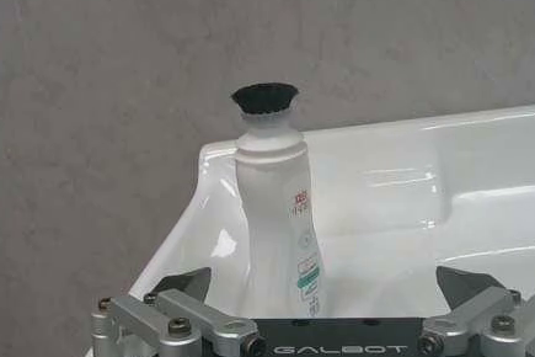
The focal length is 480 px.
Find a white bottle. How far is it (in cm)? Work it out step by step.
Location: (285, 287)
Edge pixels: (243, 202), (310, 199)
Span in the image = √((310 - 243)² + (202 - 199)²) = 67 px
True span ≈ 3.7 cm
Depth = focal length × true span / span in the image = 480 × 3.7 / 67 = 26.5 cm
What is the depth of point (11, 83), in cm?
45.4
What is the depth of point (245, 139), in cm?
24.8
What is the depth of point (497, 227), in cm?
37.6
